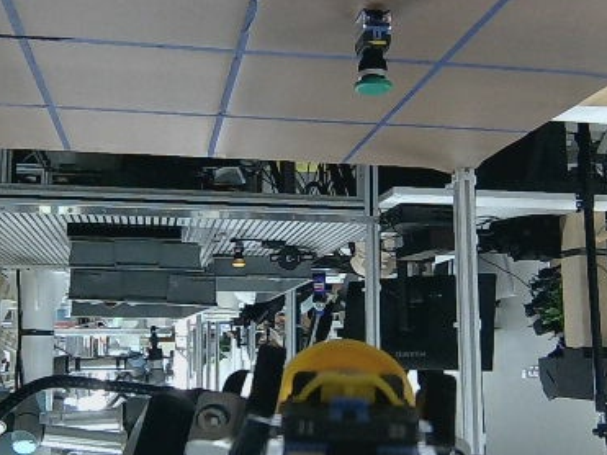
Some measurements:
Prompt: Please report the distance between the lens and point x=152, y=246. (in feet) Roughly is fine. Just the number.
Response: 7

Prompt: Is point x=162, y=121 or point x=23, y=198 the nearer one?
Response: point x=162, y=121

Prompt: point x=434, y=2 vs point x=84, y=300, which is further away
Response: point x=84, y=300

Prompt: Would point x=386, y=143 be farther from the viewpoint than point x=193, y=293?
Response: no

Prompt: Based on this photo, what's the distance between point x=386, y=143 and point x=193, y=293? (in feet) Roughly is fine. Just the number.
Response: 3

